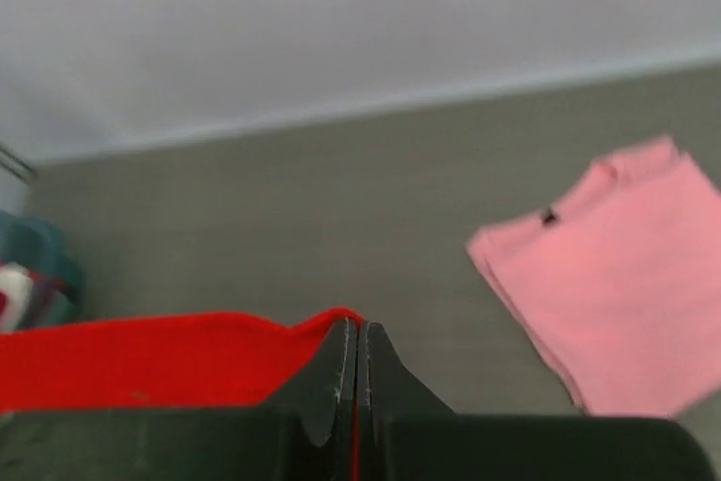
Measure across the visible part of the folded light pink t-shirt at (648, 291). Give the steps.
Physical size ≈ 24.3 cm
Endpoints: (581, 178), (710, 394)
Size in the image = √((710 − 581)² + (394 − 178)²) = 252 px
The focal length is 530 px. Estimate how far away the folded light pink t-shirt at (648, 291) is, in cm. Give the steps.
Depth = focal length × physical size / size in the image = 530 × 24.3 / 252 = 51.1 cm
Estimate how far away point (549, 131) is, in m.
0.601
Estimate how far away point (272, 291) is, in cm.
62.5
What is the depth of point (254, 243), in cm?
66.5
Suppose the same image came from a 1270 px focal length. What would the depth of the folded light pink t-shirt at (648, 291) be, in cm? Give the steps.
Depth = focal length × physical size / size in the image = 1270 × 24.3 / 252 = 122.5 cm
